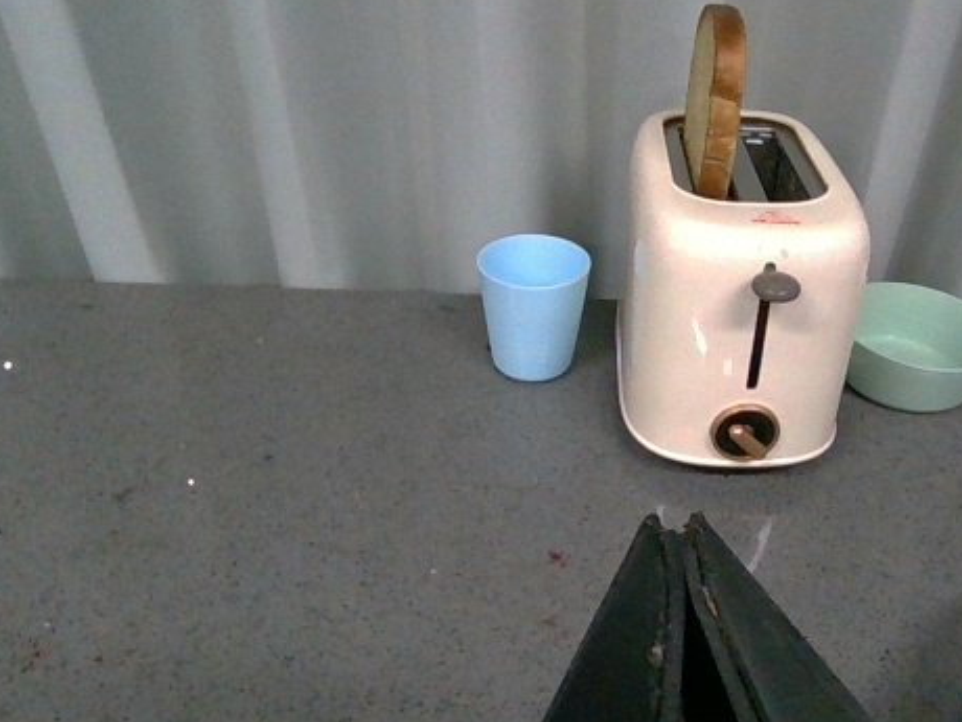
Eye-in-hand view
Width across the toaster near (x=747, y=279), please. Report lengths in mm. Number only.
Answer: 129
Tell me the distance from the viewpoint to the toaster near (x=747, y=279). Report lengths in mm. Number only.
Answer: 430
